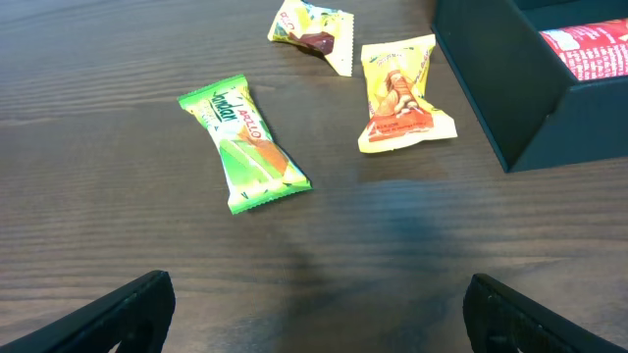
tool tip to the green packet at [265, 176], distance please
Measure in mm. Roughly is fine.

Approximately 126 mm.

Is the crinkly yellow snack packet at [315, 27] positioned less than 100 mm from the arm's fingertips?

Nope

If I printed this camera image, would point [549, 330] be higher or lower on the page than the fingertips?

Lower.

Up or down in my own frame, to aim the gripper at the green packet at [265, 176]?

Down.

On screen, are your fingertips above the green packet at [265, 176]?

Nope.

